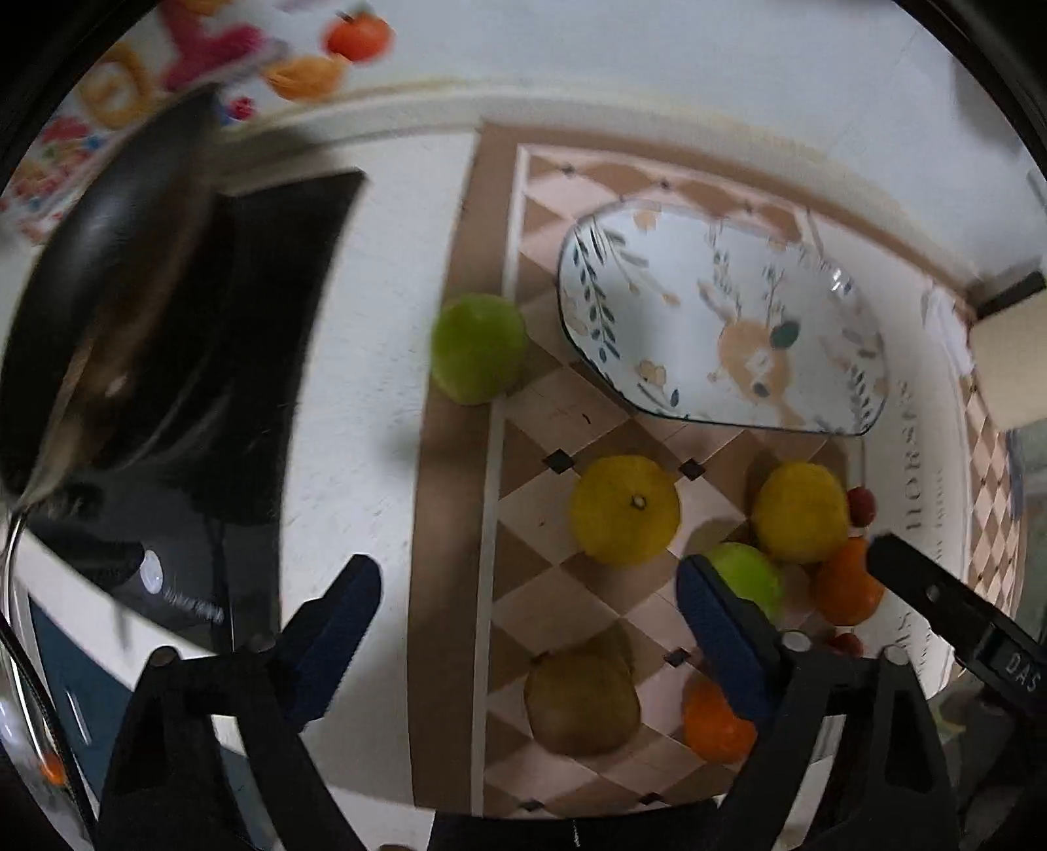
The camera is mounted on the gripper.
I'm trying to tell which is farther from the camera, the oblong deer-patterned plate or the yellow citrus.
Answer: The oblong deer-patterned plate is further away.
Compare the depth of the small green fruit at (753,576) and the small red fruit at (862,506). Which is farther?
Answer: The small red fruit is the farther one.
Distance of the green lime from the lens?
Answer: Close to 199 mm.
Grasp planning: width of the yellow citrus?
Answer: 57 mm wide.
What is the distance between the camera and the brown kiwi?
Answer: Close to 166 mm.
